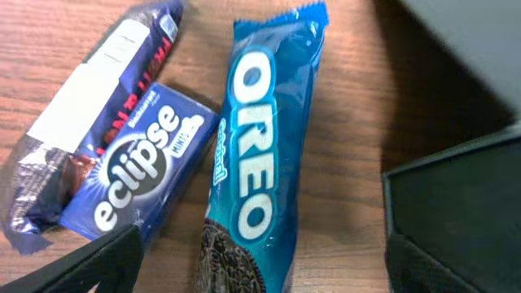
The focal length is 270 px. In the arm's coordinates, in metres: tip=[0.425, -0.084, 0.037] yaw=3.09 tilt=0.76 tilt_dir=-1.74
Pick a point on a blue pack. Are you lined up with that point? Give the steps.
Blue pack: pixel (248, 242)
Where the gripper would land if lowered vertically: (259, 240)
Error right in the picture ~ -0.003 m
Error up in the picture ~ -0.001 m
Picture right, in the arm's axes = (cos(yaw), sin(yaw)) = (cos(3.09), sin(3.09)) = (-0.999, 0.052)
Picture up, in the arm's axes = (-sin(yaw), cos(yaw)) = (-0.052, -0.999)
Move = error right * picture right + error up * picture up = -0.003 * (-0.999, 0.052) + (-0.001) * (-0.052, -0.999) = (0.003, 0.001) m
Target = tip + move = (0.425, -0.084) + (0.003, 0.001) = (0.428, -0.083) m
Distance to move = sqrt(0.003**2 + 0.001**2) = 0.003 m
Lined up (within 0.02 m)? 0.003 < 0.02, so yes
